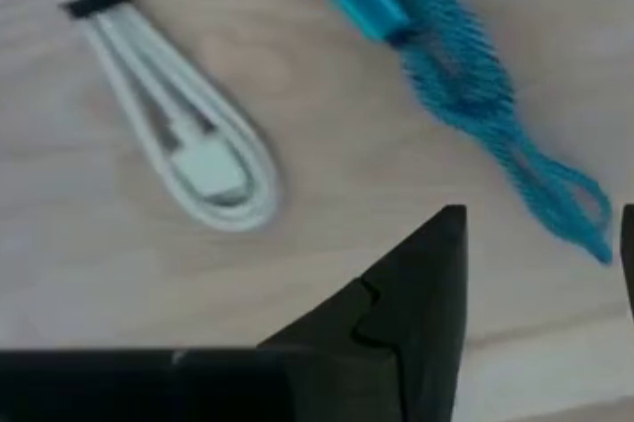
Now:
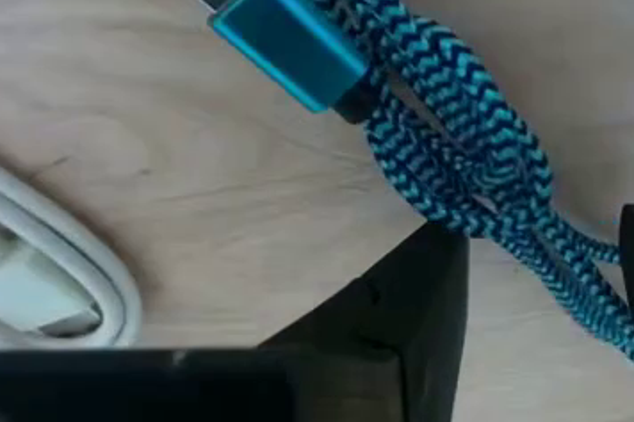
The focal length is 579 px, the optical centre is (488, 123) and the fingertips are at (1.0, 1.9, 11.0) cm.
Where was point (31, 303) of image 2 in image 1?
[213, 174]
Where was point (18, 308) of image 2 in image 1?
[203, 178]
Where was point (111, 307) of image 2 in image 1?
[259, 184]
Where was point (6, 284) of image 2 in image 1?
[203, 157]
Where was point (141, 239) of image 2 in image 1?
[283, 138]
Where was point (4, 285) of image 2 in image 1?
[202, 159]
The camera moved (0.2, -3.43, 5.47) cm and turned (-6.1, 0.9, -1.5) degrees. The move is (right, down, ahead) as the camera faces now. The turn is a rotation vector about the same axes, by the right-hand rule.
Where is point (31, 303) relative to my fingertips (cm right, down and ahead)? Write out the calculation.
Same point in image 1: (213, 174)
Lens distortion: small
Without the rotation = (213, 174) rotated by (6.1, -0.9, 1.5) degrees = (202, 105)
Disparity in y = 105 - 303 = -198 px
Pixels from centre = 105 - 123 = -18 px
Depth = (focal length * move down - pixels from centre * move ahead) / disparity = (579 * (-3.43) - (-18) * 5.47) / (-198) = (-1985.97 - (-98.46)) / (-198) = -1887.51 / (-198) = 9.5 cm
Right of the camera ≈ -7.7 cm
Down from the camera ≈ 3.0 cm
Offset = (right, down, depth) - fingertips = (-7.7, 3.0, 9.5) - (1.0, 1.9, 11.0) = (-8.7, 1.1, -1.5) cm
Between the fingers? no
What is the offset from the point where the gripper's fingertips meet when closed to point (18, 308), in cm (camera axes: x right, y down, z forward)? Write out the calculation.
Same point in image 1: (203, 178)
Lens distortion: small
Without the rotation = (203, 178) rotated by (6.1, -0.9, 1.5) degrees = (192, 109)
Disparity in y = 109 - 308 = -199 px
Pixels from centre = 109 - 123 = -14 px
Depth = (focal length * move down - pixels from centre * move ahead) / disparity = (579 * (-3.43) - (-14) * 5.47) / (-199) = (-1985.97 - (-76.58)) / (-199) = -1909.39 / (-199) = 9.6 cm
Right of the camera = (x - centre x) * depth / focal length = (18 - 488) * 9.6 / 579 = -7.8 cm
Down from the camera = (y - centre y) * depth / focal length = (308 - 123) * 9.6 / 579 = 3.1 cm
Offset = (right, down, depth) - fingertips = (-7.8, 3.1, 9.6) - (1.0, 1.9, 11.0) = (-8.8, 1.2, -1.4) cm
Between the fingers? no
